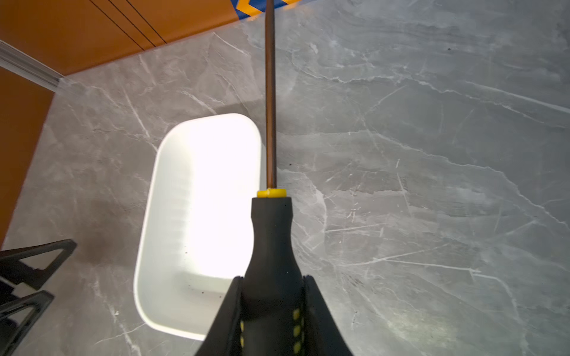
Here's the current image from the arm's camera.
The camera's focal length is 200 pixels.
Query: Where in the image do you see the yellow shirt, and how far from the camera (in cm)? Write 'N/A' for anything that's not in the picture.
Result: N/A
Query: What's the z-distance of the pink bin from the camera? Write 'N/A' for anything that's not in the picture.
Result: N/A
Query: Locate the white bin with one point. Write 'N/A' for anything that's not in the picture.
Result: [191, 197]
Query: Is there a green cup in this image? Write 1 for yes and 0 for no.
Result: 0
